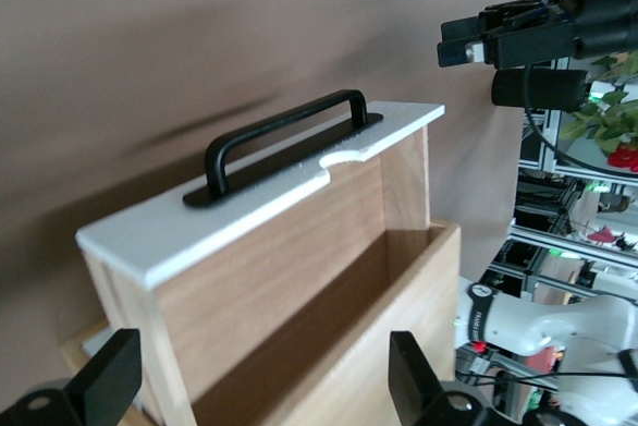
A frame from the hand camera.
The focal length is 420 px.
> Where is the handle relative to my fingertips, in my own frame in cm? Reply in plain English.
It's 3.5 cm to the left, 7.4 cm up and 10.4 cm forward.
